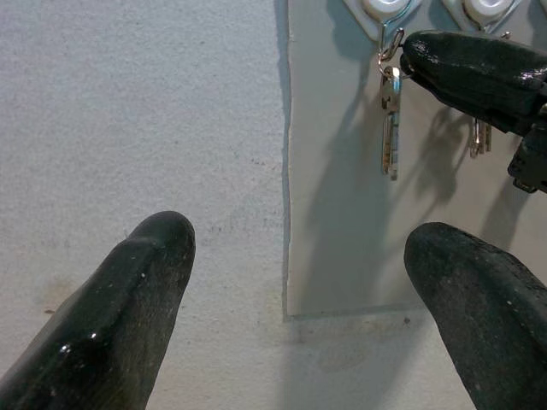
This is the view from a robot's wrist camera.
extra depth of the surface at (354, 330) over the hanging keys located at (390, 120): 2.1 in
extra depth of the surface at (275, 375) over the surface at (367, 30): 2.8 in
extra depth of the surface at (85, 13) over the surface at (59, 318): 4.3 in
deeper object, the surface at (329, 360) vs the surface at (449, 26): the surface at (329, 360)
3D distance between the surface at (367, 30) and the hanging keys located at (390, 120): 2.0 in
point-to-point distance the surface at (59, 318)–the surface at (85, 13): 6.6 in
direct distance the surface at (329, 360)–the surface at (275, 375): 1.6 in
